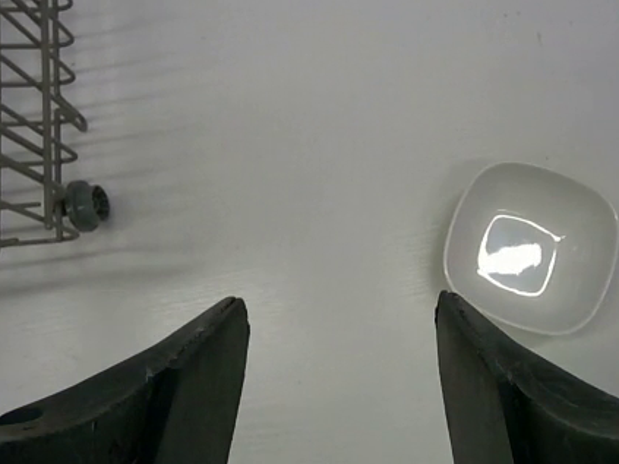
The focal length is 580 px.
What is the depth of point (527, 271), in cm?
39.9
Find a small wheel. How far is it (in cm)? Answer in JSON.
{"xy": [87, 205], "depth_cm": 37.8}
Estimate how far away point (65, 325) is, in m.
0.402
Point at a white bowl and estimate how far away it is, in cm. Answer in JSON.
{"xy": [531, 239], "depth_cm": 40.3}
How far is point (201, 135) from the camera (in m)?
0.426
